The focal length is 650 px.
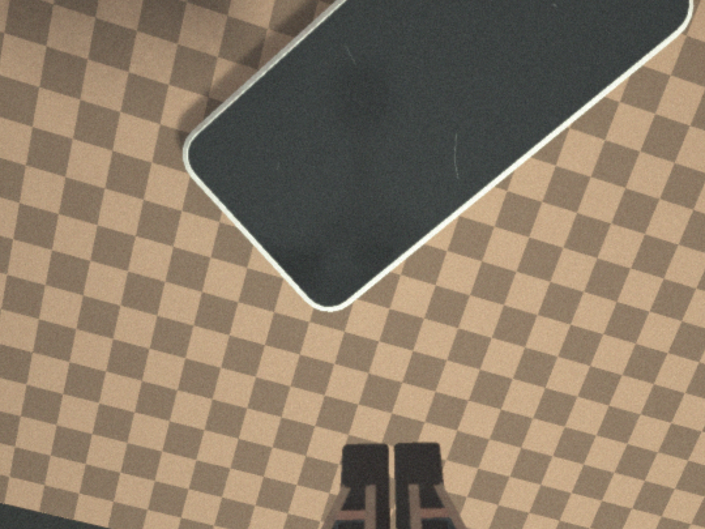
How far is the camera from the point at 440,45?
0.191m

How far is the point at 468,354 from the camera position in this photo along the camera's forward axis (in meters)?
0.223

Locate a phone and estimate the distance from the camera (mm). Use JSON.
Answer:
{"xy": [421, 103], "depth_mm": 195}

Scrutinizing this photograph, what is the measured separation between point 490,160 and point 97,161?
0.406 feet

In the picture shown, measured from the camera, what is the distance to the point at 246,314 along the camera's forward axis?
0.725 ft

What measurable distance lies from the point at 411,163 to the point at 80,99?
0.342 feet

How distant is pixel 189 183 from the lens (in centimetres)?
21.1

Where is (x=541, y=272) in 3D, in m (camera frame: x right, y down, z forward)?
(0.064, 0.003, 0.216)

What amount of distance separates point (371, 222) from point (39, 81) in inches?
4.33

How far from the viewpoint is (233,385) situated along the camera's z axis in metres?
0.228

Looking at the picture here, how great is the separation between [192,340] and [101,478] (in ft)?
0.210

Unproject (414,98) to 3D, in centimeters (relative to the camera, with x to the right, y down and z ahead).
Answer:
(1.9, -5.0, 19.5)

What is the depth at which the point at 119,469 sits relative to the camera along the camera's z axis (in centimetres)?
23.6

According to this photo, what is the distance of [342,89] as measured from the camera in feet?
0.638

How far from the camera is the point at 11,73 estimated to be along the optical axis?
0.667 ft
